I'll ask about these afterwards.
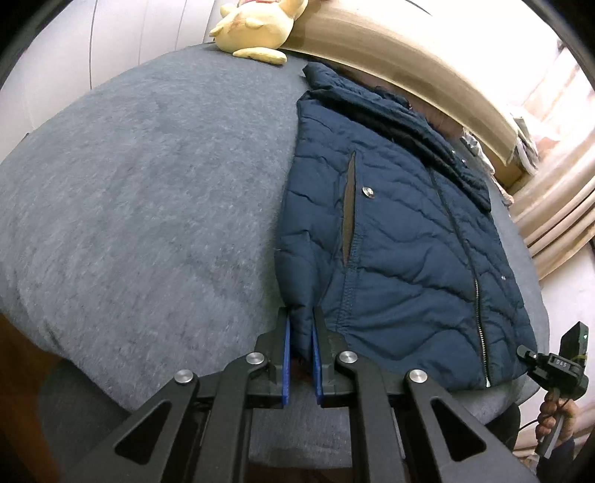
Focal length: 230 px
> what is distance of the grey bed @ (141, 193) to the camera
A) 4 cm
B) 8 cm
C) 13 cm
C)
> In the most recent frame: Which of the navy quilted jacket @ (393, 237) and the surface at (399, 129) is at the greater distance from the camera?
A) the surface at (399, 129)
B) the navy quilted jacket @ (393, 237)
A)
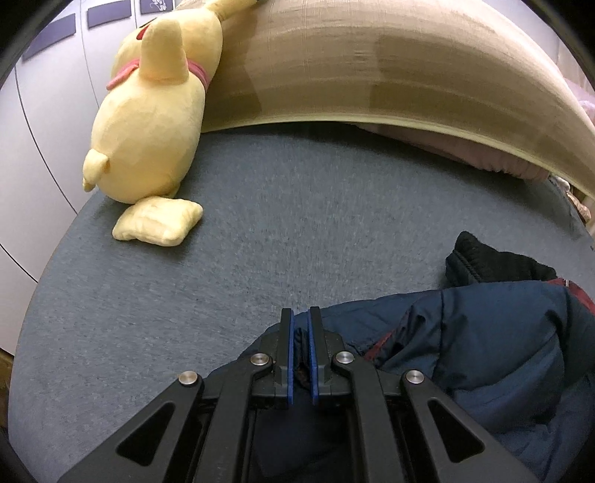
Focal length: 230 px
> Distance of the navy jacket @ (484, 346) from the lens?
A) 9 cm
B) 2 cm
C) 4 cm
A)
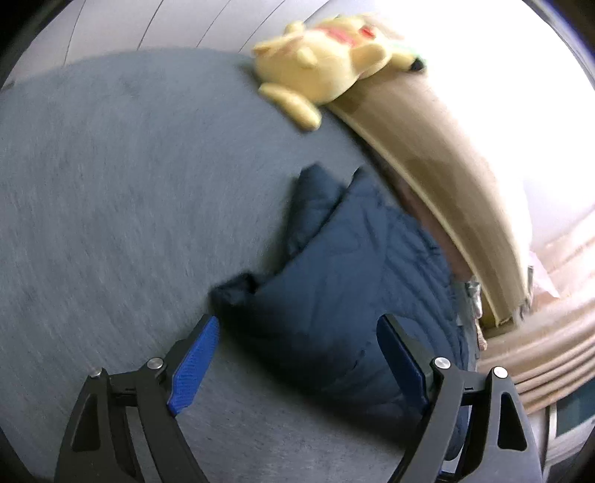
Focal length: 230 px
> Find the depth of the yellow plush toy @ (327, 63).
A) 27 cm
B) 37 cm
A)
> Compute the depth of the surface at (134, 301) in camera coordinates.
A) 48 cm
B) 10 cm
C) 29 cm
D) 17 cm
B)
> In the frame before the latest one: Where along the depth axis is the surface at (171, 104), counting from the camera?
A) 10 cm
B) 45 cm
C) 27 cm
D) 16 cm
D)
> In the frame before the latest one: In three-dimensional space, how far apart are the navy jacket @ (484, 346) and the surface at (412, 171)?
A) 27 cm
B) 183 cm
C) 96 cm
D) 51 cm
A)
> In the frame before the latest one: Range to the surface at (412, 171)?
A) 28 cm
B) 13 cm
A)
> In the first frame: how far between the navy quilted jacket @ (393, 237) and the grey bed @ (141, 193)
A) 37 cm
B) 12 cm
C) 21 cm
C)
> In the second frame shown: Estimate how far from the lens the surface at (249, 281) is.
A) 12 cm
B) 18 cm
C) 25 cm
B)
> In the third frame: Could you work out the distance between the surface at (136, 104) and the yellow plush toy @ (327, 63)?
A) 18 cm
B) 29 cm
B)
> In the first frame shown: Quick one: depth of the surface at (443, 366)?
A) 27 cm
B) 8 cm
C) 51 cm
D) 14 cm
D)
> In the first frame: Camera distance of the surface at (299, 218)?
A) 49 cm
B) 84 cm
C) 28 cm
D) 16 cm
D)
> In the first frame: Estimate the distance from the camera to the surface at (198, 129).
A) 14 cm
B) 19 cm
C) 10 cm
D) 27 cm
B)
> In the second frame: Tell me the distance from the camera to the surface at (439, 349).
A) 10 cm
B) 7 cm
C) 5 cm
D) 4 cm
A)
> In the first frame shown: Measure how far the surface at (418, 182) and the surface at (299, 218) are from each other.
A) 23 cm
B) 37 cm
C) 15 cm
A)
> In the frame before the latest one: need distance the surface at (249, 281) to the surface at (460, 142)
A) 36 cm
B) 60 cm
A)
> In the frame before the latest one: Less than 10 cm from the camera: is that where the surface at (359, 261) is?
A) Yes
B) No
B)
